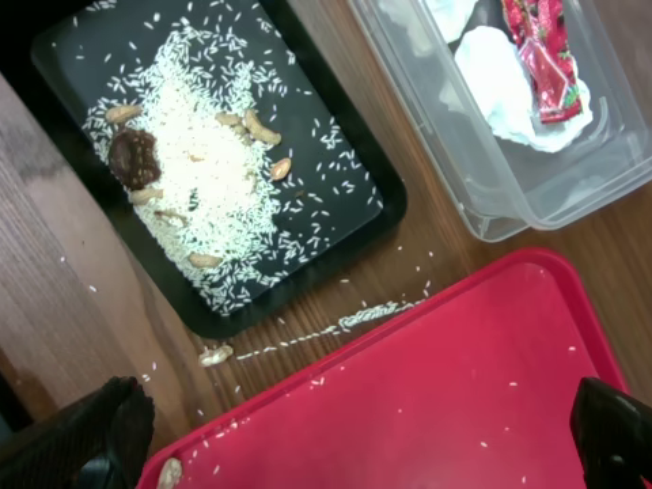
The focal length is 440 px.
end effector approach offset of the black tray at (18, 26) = 26.9 centimeters
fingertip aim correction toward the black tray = left by 24.0 centimeters, up by 7.5 centimeters
